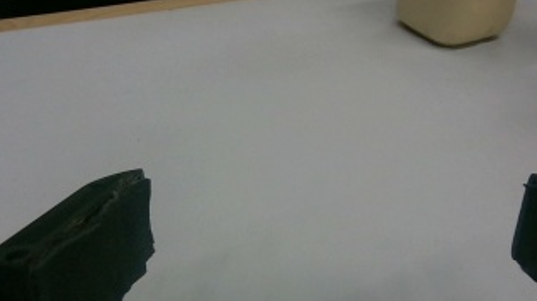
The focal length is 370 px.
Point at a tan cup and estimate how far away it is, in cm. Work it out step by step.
Position in the image: (456, 0)
Opposite edges: (398, 6), (514, 6)
Apparent size = 514 − 398 = 116 px
True size ≈ 9.6 cm
Depth = focal length × true size ÷ apparent size = 370 × 9.6 ÷ 116 = 30.6 cm
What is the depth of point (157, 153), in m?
0.216
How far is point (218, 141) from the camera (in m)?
0.225
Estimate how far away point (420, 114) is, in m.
0.249
